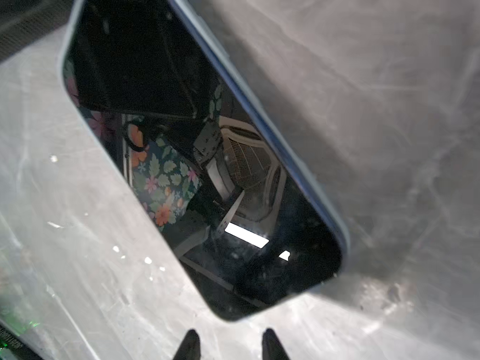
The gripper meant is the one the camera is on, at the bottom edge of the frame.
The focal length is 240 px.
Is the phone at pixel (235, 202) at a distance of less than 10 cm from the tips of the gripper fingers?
Yep

